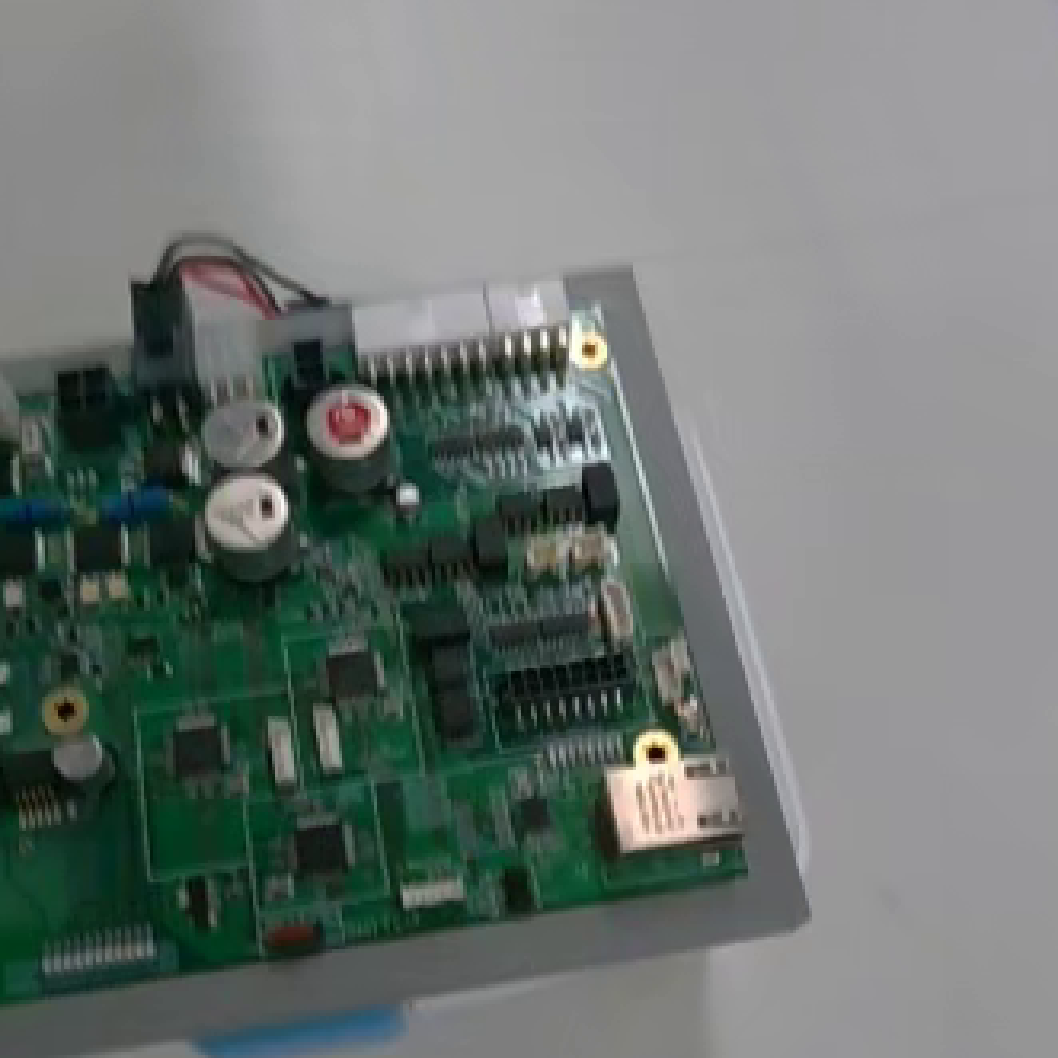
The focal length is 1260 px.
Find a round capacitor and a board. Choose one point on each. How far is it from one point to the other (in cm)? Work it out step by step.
Round capacitor: pixel (247, 525), depth ~ 25.9 cm
Board: pixel (503, 669), depth ~ 26.2 cm
Offset across the image ~ 6.0 cm
Depth offset = 26.2 - 25.9 = 0.3 cm
Total distance = sqrt(offset across the image**2 + depth offset**2) = sqrt(6.0**2 + 0.3**2) = 6.0 cm
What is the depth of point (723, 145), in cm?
51.0
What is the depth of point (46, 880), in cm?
24.8
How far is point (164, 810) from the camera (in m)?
0.25
